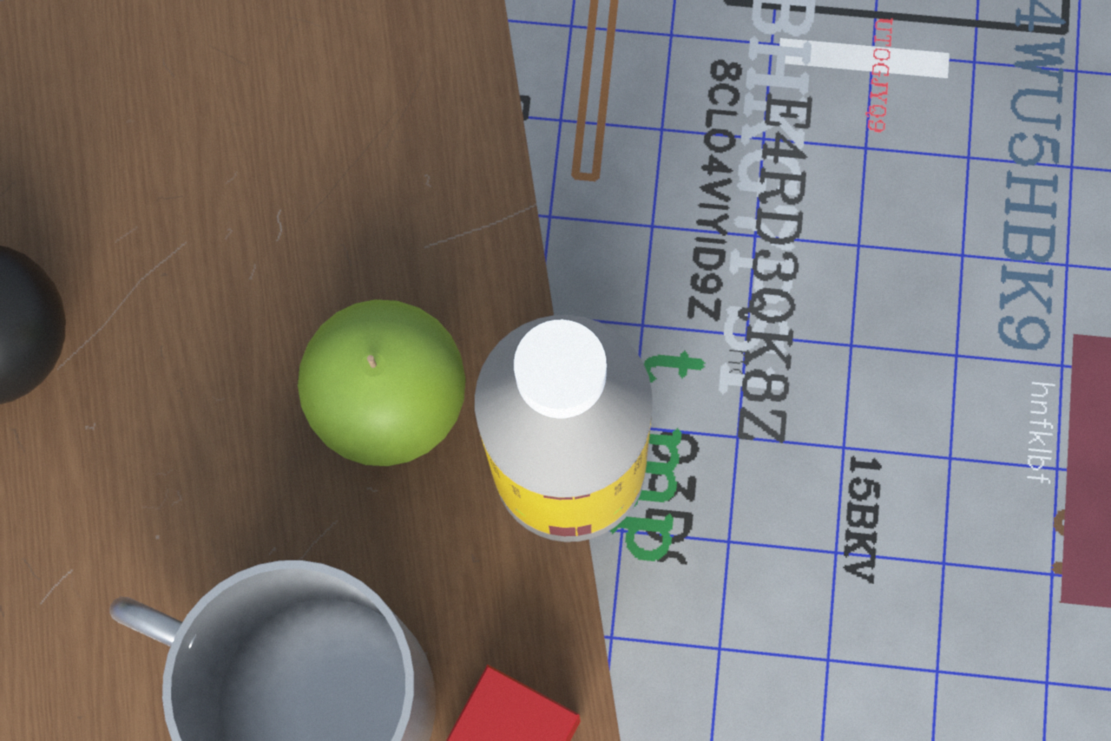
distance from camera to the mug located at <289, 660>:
796 millimeters
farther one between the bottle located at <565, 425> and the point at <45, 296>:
the point at <45, 296>
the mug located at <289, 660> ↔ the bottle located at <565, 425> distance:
200 millimeters
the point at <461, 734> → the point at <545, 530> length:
91 millimeters
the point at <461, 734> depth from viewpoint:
746 millimeters
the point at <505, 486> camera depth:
738 millimeters
